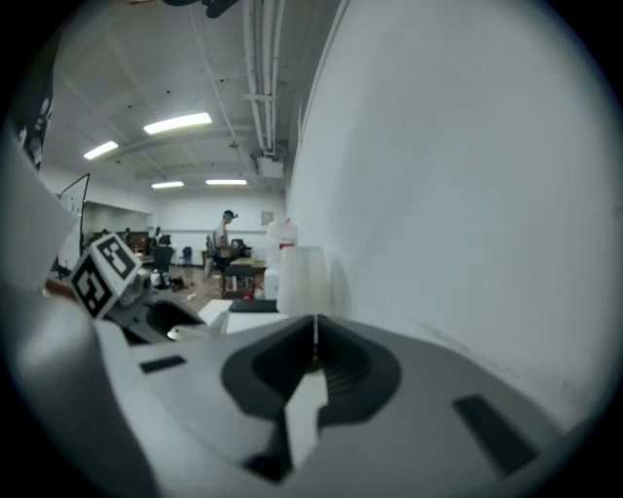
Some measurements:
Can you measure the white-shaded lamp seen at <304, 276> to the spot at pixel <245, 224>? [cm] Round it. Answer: About 559 cm.
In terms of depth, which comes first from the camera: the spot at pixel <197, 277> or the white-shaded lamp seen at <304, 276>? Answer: The white-shaded lamp seen at <304, 276>.
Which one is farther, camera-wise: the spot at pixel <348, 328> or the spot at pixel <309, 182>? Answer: The spot at pixel <309, 182>.
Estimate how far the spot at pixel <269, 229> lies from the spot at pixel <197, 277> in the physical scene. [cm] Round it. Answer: About 384 cm.
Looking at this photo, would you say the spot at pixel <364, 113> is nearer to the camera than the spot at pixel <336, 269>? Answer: Yes.
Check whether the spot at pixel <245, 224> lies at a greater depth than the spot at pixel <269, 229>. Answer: Yes.
